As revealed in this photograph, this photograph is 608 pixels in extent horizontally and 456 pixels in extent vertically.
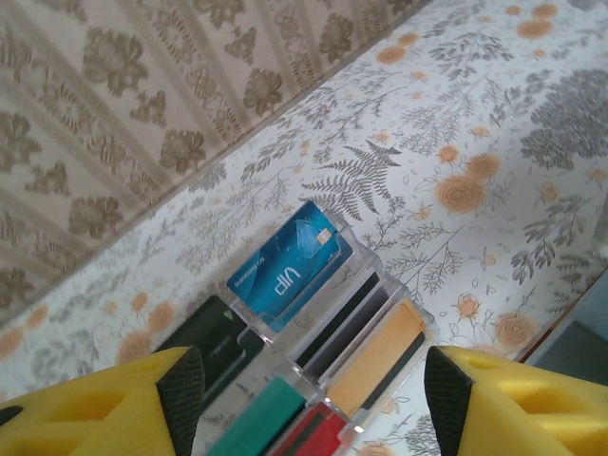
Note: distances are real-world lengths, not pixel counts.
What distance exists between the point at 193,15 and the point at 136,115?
13.2 cm

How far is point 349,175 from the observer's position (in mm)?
424

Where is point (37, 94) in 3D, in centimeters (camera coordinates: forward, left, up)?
(37.1, 27.3, 13.6)

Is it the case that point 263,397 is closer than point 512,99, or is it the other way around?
point 263,397

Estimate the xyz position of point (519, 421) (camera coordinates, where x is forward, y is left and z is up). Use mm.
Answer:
(57, -33, -30)

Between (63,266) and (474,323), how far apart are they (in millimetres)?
496

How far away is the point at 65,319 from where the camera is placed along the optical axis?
1.389 ft

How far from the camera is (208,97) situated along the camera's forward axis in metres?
0.48

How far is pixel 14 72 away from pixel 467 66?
1.651 feet

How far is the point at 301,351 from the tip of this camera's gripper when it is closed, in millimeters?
165

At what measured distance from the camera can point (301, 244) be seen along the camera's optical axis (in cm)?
27.1

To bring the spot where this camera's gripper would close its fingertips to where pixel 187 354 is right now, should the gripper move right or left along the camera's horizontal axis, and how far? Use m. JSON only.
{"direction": "left", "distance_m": 0.029}

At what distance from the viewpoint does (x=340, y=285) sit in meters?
0.27

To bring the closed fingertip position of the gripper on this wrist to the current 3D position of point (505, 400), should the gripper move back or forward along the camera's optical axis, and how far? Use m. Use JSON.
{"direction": "back", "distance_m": 0.030}

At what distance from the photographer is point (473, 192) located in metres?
0.37

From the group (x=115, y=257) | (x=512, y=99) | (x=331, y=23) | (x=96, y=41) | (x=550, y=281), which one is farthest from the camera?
(x=331, y=23)

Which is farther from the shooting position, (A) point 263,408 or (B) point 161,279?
(B) point 161,279

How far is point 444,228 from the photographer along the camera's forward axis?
354 millimetres

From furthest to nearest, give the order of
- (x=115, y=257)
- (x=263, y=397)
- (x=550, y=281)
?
(x=115, y=257)
(x=550, y=281)
(x=263, y=397)

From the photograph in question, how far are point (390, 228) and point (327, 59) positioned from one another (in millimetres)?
318

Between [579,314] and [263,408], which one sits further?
[579,314]

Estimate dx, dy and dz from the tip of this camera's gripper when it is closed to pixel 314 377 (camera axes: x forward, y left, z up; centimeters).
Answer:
(16.1, -0.3, -6.9)

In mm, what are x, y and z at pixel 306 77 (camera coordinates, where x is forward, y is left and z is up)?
(550, 1, 225)

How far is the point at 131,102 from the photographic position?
1.398ft

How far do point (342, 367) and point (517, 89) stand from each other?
14.84 inches

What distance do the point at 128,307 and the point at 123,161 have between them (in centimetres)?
18.0

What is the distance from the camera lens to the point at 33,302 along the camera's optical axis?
461 millimetres
